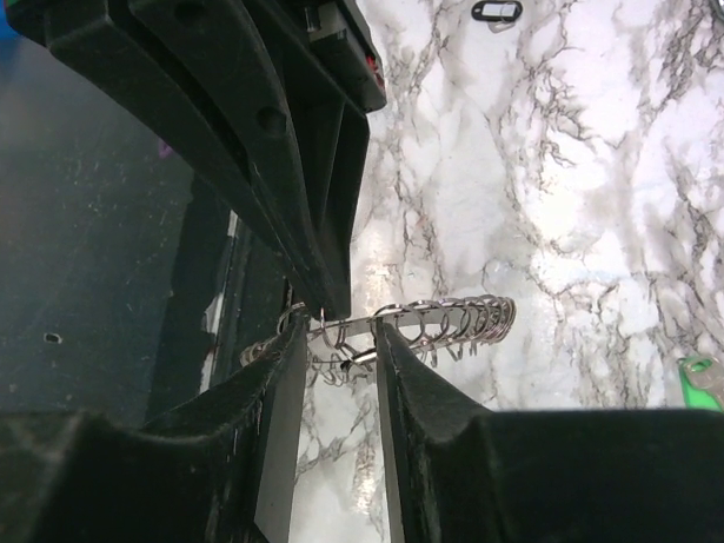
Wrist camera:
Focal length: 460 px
The camera's distance to the black tag at (495, 8) is greater than its distance to point (329, 53) by 30.2 cm.
In camera coordinates, point (44, 107) has a depth of 58.6 cm.
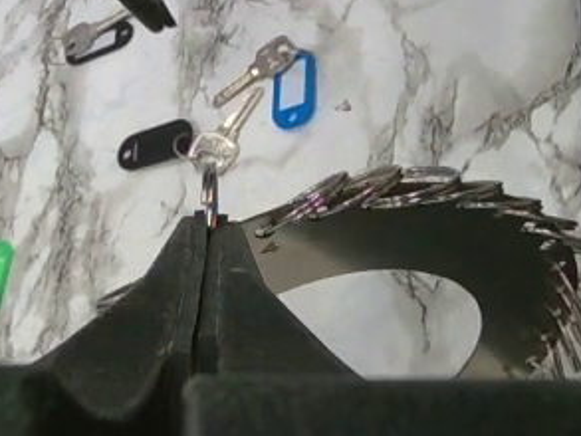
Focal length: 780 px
The camera's distance to point (227, 96) is greater than its distance to point (578, 165) by 8.8 cm.
In camera coordinates, point (209, 329) has a depth of 9.4 cm.
